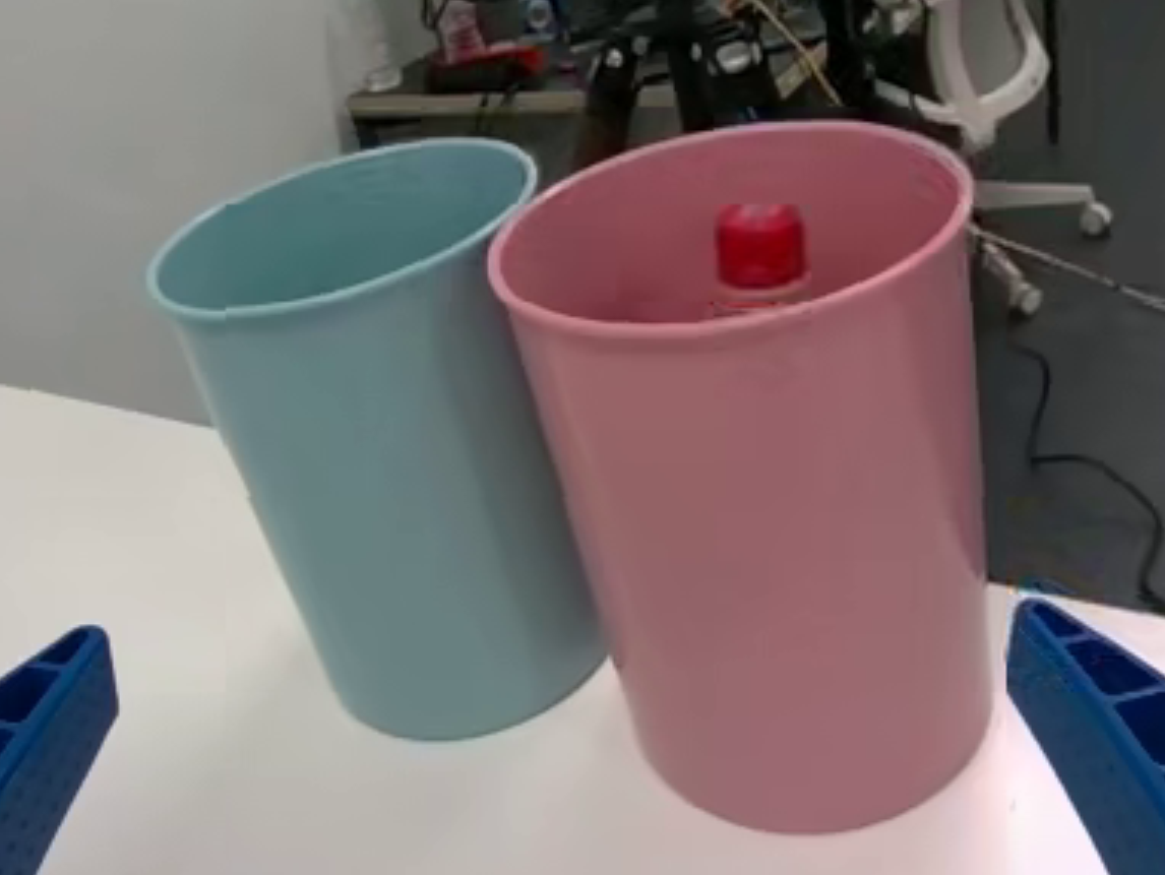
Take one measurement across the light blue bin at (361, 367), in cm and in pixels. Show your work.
Real size: about 26.3 cm
Opposite edges: (332, 163), (413, 737)
Size in the image = sqrt((413 - 332)^2 + (737 - 163)^2) = 580 px
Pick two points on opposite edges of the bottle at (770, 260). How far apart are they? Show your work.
Real size: about 2.9 cm
Opposite edges: (718, 260), (803, 260)
Size in the image = 803 - 718 = 85 px
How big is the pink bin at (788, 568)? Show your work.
Real size: about 26.6 cm
Opposite edges: (726, 132), (757, 826)
Size in the image = sqrt((757 - 726)^2 + (826 - 132)^2) = 695 px
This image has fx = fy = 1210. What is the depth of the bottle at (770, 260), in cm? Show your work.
Distance = focal length * real size / size in the image = 1210 * 2.9 / 85 = 41.3 cm
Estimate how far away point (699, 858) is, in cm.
44.4
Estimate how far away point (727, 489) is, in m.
0.368
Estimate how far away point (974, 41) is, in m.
2.242
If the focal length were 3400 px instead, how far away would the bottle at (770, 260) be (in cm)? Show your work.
Distance = focal length * real size / size in the image = 3400 * 2.9 / 85 = 116.0 cm
